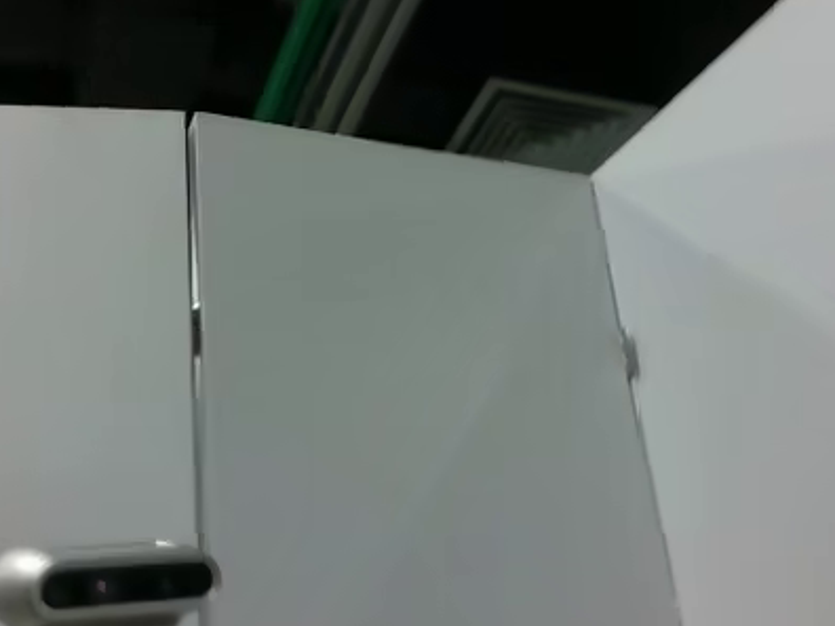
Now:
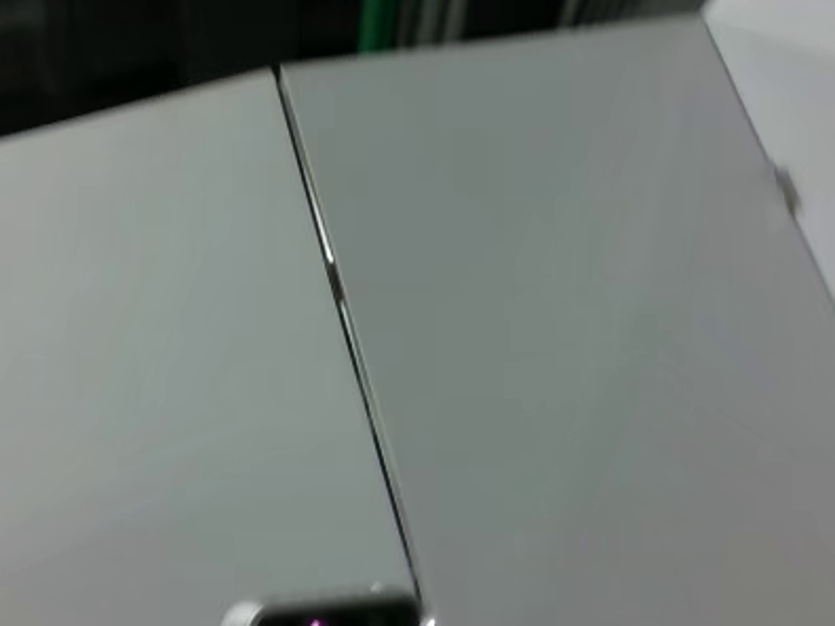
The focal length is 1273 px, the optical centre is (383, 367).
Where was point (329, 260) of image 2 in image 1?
[195, 306]
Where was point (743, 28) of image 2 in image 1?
[626, 199]
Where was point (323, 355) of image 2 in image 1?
[164, 398]
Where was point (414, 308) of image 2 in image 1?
[264, 376]
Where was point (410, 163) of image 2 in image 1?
[294, 237]
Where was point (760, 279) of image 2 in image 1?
[589, 431]
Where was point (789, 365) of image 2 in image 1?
[597, 518]
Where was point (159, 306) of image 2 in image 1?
[11, 309]
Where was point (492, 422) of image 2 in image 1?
[312, 504]
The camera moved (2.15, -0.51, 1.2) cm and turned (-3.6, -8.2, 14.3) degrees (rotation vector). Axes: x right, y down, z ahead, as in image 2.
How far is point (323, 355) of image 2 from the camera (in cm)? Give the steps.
In image 1: (164, 398)
Lens distortion: small
Corrected for the turn = (164, 398) rotated by (3.6, 8.2, -14.3) degrees = (351, 349)
Parallax in x = 351 - 323 = 28 px
Pixels from centre = 351 - 383 = -32 px
Depth = (focal length × move right - pixels from centre × move ahead) / parallax = (1273 × 2.15 - (-32) × 1.2) / 28 = (2736.95 - (-38.4)) / 28 = 2775.35 / 28 = 99.1 cm
